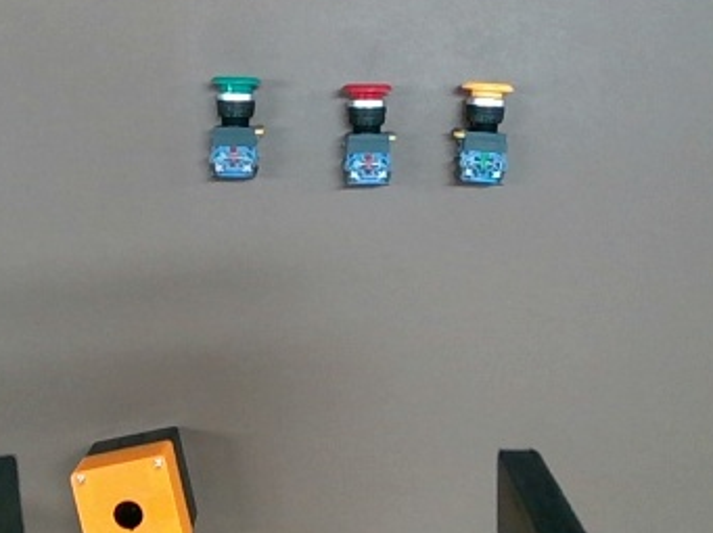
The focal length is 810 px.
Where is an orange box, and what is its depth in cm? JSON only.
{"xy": [132, 483], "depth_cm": 58.9}
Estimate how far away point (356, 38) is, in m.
0.636
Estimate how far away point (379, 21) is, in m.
0.636
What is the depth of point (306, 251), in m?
0.644
